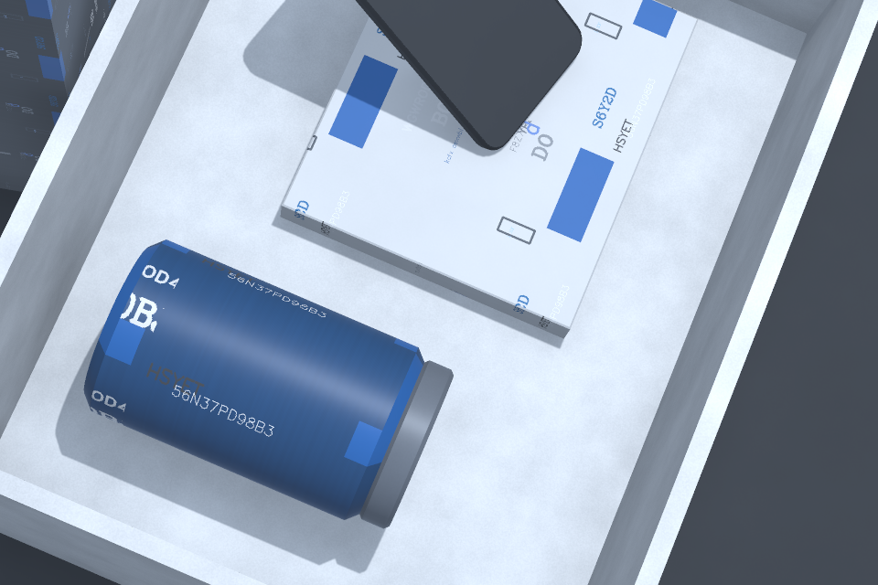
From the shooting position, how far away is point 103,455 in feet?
3.51

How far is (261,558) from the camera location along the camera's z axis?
106.6 centimetres

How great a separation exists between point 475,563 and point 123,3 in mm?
318

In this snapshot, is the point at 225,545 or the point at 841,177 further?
the point at 841,177

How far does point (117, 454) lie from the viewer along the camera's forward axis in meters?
1.07

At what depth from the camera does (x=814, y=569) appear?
43.02 inches

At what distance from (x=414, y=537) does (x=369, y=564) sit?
0.03 m

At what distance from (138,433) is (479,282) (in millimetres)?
177

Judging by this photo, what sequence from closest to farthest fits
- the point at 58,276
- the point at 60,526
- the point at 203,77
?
the point at 60,526 → the point at 58,276 → the point at 203,77

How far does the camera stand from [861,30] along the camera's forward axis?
3.204 ft

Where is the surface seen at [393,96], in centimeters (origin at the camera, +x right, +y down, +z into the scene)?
(-2.2, -9.5, 110.2)

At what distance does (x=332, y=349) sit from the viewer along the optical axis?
3.311 feet

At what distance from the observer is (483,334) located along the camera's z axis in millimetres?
1102

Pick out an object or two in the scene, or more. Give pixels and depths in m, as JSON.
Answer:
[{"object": "jar", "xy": [265, 384], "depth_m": 0.999}]

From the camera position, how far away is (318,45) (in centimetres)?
112.9

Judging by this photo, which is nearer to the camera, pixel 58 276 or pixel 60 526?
pixel 60 526

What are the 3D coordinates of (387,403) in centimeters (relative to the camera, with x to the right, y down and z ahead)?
(-2.3, 4.9, 100.2)

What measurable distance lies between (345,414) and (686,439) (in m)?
0.15
